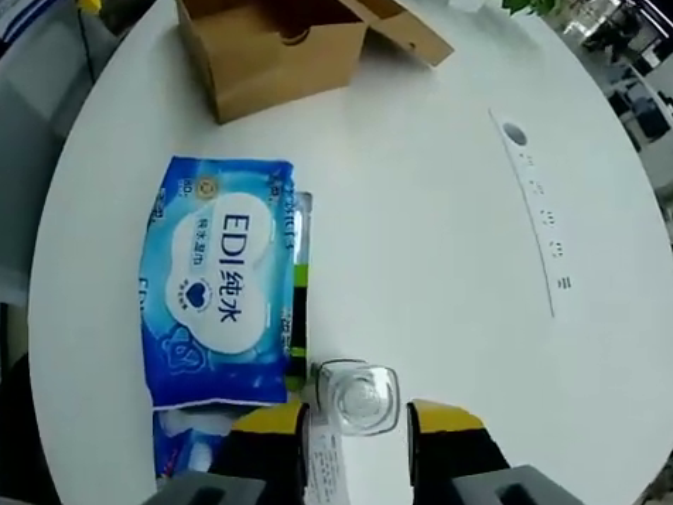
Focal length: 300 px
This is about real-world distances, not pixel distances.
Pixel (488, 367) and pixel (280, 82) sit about 34 centimeters from each other.
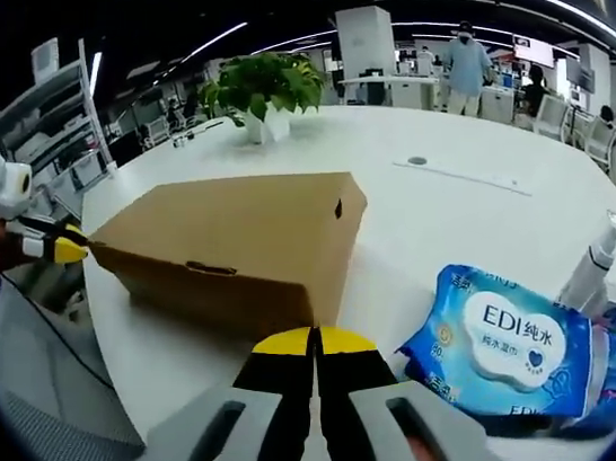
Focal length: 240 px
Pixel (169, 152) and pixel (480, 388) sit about 128 centimeters from each other.
